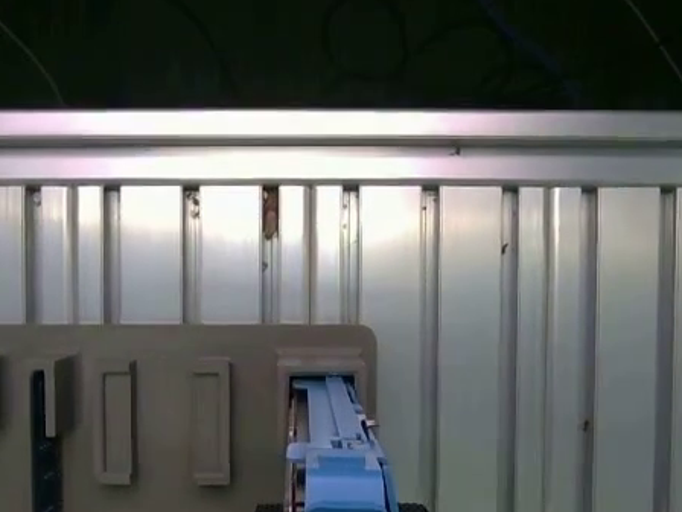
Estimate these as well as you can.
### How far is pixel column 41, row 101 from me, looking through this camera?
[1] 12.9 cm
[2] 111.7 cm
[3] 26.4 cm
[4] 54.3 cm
[2] 111.7 cm

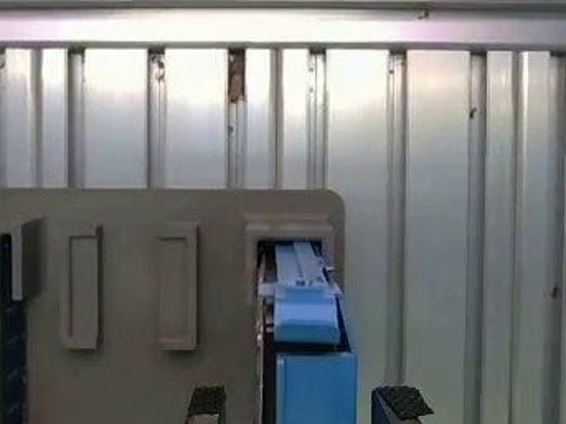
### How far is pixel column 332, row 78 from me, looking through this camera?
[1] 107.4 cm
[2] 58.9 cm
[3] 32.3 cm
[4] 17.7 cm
[3] 32.3 cm

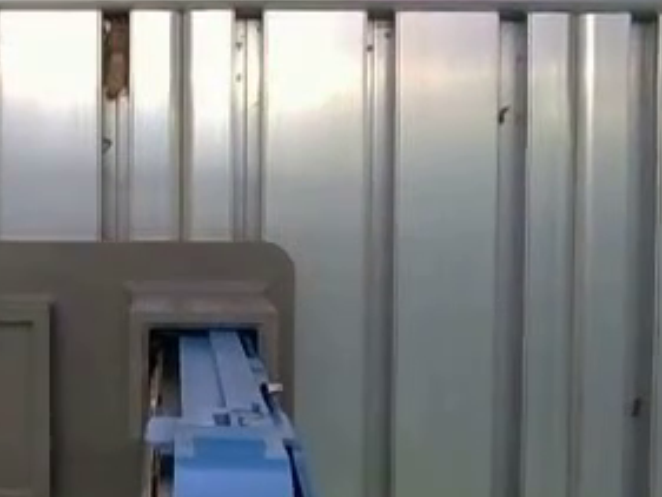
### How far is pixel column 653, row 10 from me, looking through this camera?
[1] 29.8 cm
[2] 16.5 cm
[1] 29.8 cm

